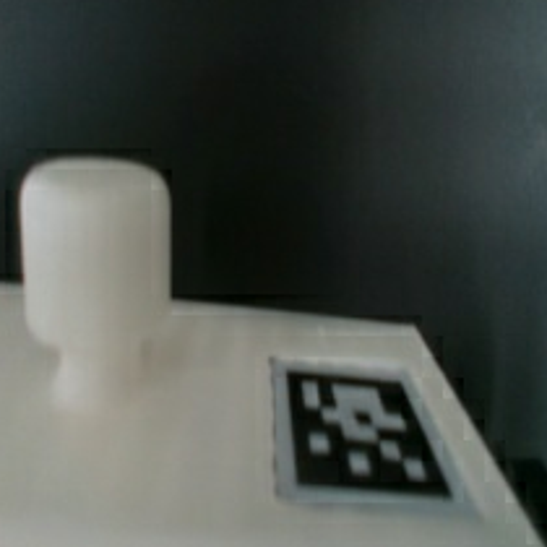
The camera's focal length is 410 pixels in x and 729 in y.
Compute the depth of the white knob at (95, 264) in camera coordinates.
51 millimetres
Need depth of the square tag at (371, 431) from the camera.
60 millimetres
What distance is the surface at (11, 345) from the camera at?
67 millimetres
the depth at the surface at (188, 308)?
82 millimetres
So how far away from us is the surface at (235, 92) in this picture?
78 millimetres
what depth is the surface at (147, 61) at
77 millimetres
